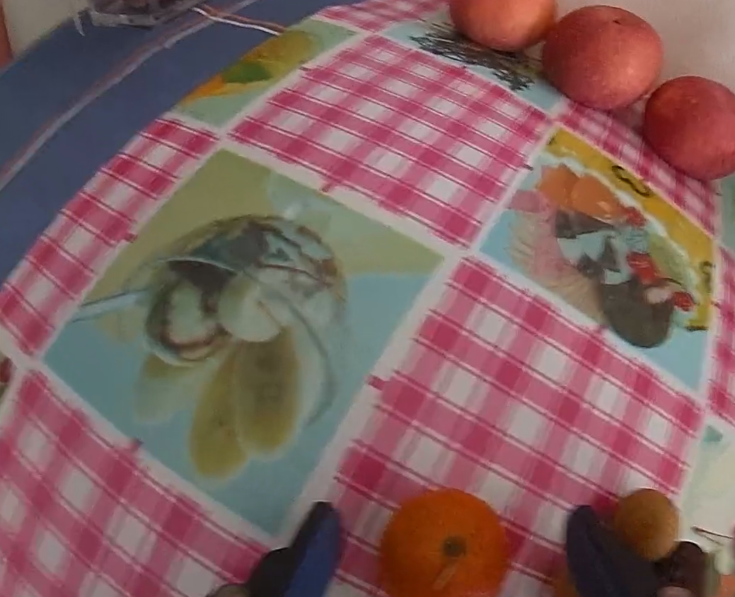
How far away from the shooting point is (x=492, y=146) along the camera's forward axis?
0.19 metres

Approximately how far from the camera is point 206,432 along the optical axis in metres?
0.12

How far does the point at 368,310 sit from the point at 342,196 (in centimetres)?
5.1

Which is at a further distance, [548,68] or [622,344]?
[548,68]

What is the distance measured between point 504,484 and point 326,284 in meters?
0.09

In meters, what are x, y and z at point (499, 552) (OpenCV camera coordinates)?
(0.033, 0.065, 0.094)

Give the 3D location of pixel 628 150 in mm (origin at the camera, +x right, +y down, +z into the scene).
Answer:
(151, -100, 222)

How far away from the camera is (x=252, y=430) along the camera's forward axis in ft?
0.42

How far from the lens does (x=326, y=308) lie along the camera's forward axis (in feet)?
0.49

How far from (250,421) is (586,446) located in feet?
0.38

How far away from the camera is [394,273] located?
15.6 cm

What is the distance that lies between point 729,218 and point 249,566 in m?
0.33

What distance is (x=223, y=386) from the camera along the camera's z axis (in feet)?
0.44

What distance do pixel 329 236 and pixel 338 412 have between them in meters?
0.07

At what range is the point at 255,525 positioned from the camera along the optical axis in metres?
0.11

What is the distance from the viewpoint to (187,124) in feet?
0.62

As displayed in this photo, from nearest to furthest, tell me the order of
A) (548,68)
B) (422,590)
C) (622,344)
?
(422,590) < (622,344) < (548,68)

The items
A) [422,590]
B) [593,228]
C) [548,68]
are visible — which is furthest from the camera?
[548,68]

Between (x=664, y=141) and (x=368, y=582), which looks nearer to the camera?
(x=368, y=582)

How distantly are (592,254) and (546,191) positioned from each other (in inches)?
1.43

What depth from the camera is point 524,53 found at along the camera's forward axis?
10.29 inches

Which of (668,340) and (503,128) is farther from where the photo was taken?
(503,128)

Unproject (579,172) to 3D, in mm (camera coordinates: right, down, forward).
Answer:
(102, -68, 194)
